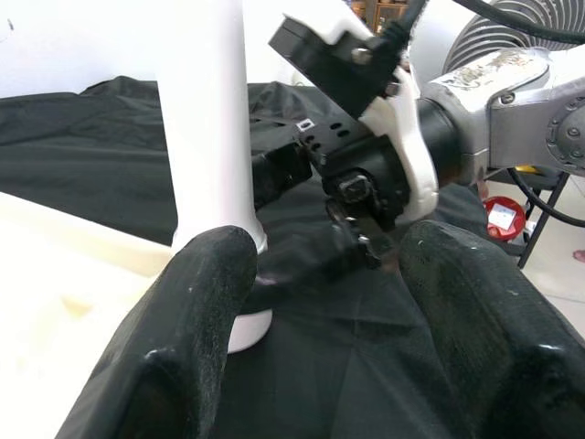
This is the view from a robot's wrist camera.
(1) Range to point (200,61)?
Solution: The camera is 13.9cm from point (200,61).
(2) For this image, determine the depth of point (347,148).
Solution: Approximately 16.6cm.
(3) Can you tell how far point (224,186) is from the camera?
Solution: It's roughly 16.2cm from the lens.
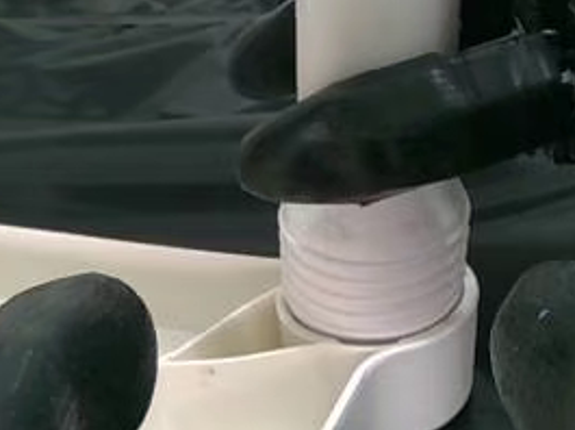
(4) Range to point (79,405)?
Solution: The camera is 7.6cm from point (79,405).
(5) For this image, determine the depth of point (31,248).
Solution: Approximately 31.1cm.
(6) Can you tell how far point (64,98) is from the camera?
Solution: It's roughly 53.6cm from the lens.
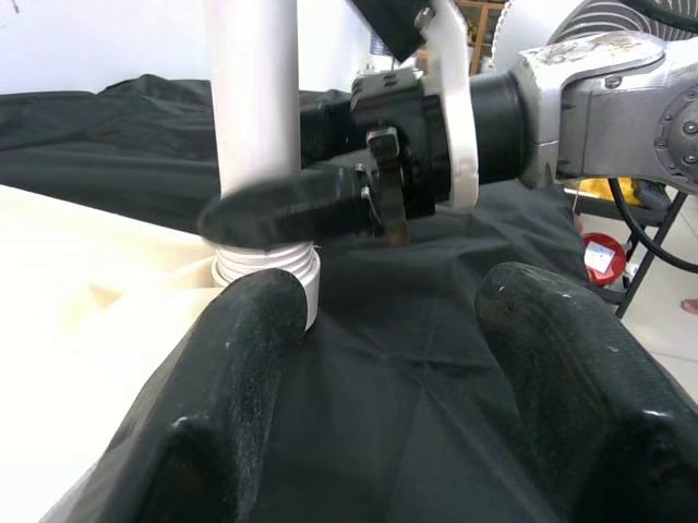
(7) Range to point (417,461)?
Solution: The camera is 18.5cm from point (417,461).
(8) For this image, determine the depth of point (677,85).
Solution: Approximately 15.9cm.
(9) Can you tell how far point (397,198) is from the camera?
Solution: It's roughly 16.6cm from the lens.
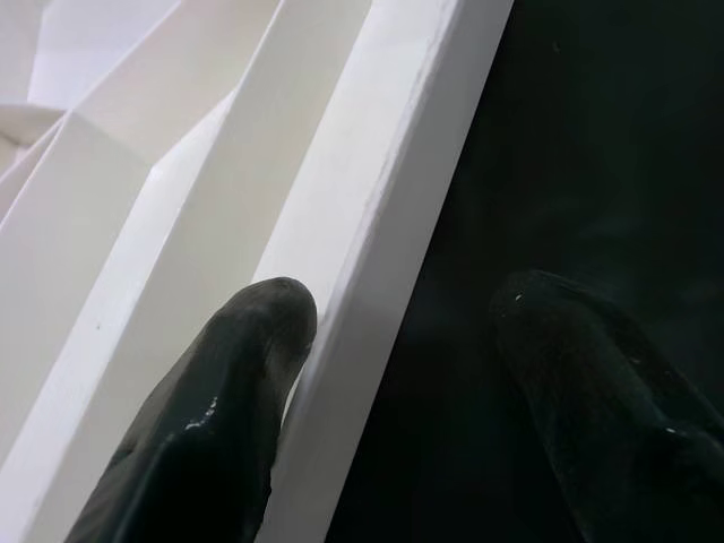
(10) Range to point (422,300)?
Solution: The camera is 12.9cm from point (422,300).
(11) For this image, determine the depth of point (335,166).
Solution: Approximately 15.9cm.
(12) Can you tell how far point (479,136) is from the camera?
Solution: It's roughly 13.6cm from the lens.
